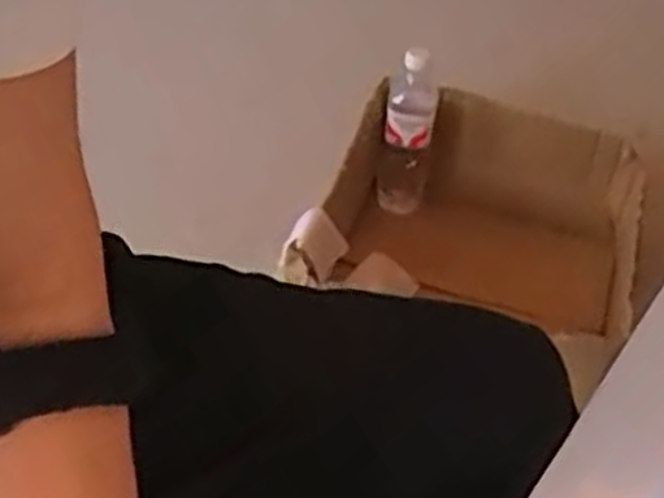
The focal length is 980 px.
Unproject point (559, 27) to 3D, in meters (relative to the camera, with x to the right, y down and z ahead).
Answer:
(0.255, -0.248, 1.094)

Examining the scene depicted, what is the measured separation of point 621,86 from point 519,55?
0.162 metres

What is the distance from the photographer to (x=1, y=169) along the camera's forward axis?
28.8 cm

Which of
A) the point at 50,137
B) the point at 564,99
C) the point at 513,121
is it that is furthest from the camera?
the point at 513,121

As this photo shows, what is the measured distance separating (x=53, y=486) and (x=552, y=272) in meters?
0.998

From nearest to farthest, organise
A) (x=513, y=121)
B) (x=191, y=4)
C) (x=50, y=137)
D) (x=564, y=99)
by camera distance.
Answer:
(x=50, y=137)
(x=564, y=99)
(x=513, y=121)
(x=191, y=4)

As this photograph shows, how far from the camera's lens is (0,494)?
0.970 ft

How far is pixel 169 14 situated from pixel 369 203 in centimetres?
59.3

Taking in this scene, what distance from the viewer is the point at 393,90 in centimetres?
121.3

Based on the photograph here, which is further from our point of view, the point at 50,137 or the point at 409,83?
the point at 409,83

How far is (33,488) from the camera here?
297mm

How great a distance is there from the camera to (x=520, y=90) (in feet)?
3.840

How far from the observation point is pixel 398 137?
3.963 feet

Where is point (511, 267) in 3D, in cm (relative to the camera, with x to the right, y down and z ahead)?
(22.9, 2.3, 124.6)

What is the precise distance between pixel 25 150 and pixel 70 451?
9.2 centimetres

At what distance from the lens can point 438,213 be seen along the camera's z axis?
1.291m

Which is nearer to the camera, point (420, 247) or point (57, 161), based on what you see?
point (57, 161)

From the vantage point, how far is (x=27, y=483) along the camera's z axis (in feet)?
0.974

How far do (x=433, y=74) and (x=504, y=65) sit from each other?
13.1cm

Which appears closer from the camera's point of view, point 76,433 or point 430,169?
point 76,433

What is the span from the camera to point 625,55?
3.268 ft

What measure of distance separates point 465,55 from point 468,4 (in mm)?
62

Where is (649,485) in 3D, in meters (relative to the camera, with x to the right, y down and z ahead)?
(0.214, 0.160, 0.656)
